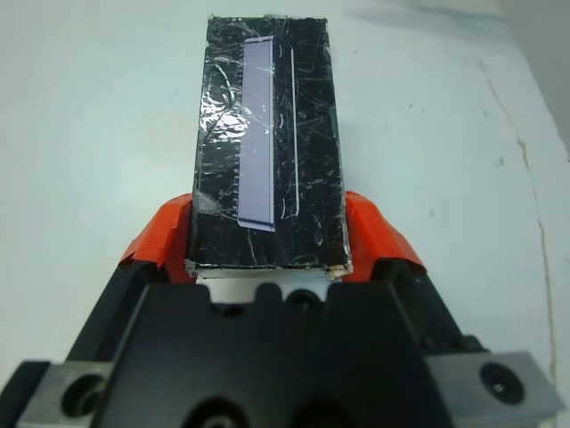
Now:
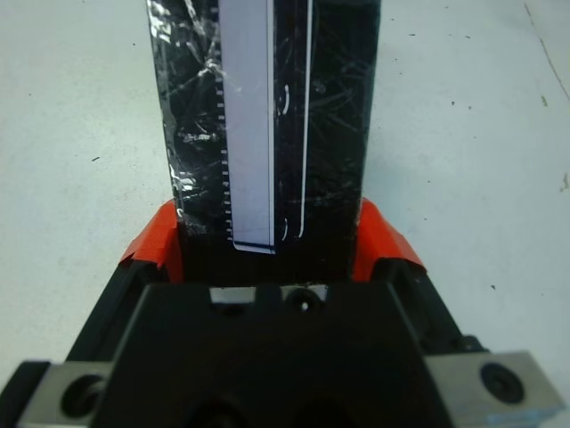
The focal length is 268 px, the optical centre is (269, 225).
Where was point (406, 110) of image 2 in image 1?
[378, 91]
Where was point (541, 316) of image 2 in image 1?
[469, 220]
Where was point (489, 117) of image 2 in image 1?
[439, 104]
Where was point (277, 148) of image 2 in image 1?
moved
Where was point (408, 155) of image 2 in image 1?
[375, 113]
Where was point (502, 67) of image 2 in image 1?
[455, 82]
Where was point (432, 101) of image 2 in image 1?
[397, 90]
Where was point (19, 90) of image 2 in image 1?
[151, 46]
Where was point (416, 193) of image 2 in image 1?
[377, 132]
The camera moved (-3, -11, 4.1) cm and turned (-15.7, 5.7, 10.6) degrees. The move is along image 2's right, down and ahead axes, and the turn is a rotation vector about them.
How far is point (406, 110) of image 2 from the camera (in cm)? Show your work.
In image 1: (378, 91)
Lens distortion: small
Without the rotation = (378, 91) rotated by (15.7, -5.7, -10.6) degrees = (329, -31)
Parallax in y = -31 - 110 = -141 px
Pixels from centre = -31 - 225 = -256 px
Depth = (focal length * move down - pixels from centre * move ahead) / parallax = (268 * (-11) - (-256) * 4.1) / (-141) = (-2948 - (-1049.6)) / (-141) = -1898.4 / (-141) = 13.5 cm
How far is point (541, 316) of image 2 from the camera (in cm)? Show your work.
In image 1: (469, 220)
Lens distortion: too large to triangulate
Depth by eye ~ 12.2 cm
